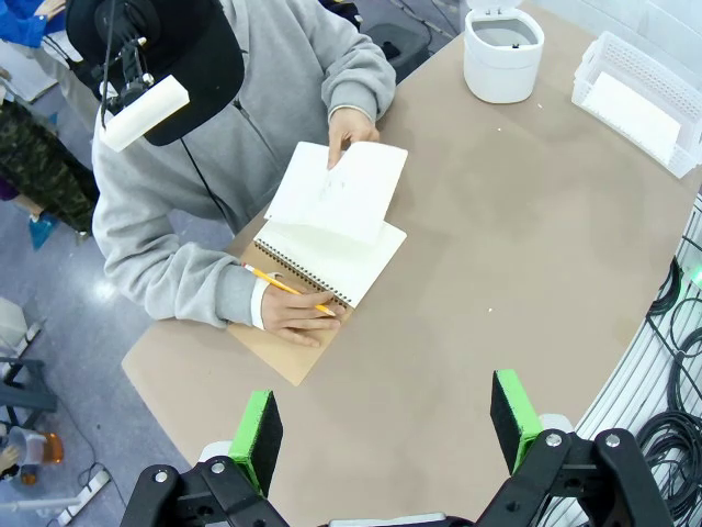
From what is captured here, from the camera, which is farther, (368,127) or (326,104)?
(326,104)

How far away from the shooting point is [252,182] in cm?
70.7

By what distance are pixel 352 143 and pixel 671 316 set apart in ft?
2.277

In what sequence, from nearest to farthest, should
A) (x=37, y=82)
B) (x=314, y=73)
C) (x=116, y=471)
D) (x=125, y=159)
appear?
(x=125, y=159) < (x=314, y=73) < (x=116, y=471) < (x=37, y=82)

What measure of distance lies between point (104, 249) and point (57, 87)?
3299mm

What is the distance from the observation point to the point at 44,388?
155.5 centimetres

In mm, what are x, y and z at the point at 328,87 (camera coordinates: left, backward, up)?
(37, -627, 309)

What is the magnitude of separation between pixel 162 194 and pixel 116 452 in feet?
4.693

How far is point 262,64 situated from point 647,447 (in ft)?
3.128

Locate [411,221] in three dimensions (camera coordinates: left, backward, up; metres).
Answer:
(-0.096, -0.610, 0.075)

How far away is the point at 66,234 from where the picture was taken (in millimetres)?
1881

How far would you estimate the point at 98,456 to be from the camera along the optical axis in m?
1.414

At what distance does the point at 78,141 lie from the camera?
7.022 ft

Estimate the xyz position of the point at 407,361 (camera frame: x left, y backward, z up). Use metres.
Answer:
(-0.080, -0.541, -0.129)

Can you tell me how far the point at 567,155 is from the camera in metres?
0.603

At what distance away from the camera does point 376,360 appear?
54.9cm

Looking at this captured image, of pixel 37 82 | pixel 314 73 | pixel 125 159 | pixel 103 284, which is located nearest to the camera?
pixel 125 159

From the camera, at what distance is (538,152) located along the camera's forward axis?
2.014ft

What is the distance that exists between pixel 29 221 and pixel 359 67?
2545 mm

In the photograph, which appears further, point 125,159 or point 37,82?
point 37,82

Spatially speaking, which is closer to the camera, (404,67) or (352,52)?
(352,52)

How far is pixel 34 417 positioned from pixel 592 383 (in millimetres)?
2327

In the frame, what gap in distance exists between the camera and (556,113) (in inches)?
24.94
